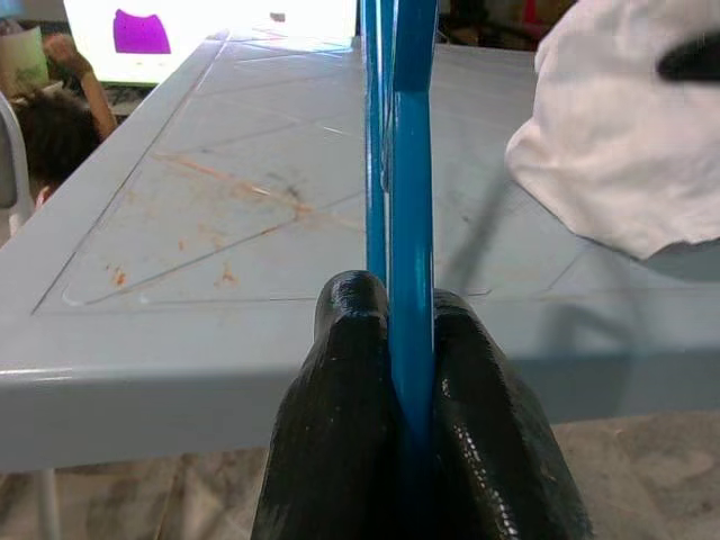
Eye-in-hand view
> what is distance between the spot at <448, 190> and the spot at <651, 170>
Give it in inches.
4.1 inches
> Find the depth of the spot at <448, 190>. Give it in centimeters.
27.4 centimeters
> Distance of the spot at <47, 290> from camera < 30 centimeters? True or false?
true
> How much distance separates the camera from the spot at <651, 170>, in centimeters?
22.5 centimeters
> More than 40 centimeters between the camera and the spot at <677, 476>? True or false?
true
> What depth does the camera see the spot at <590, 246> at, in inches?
9.0 inches
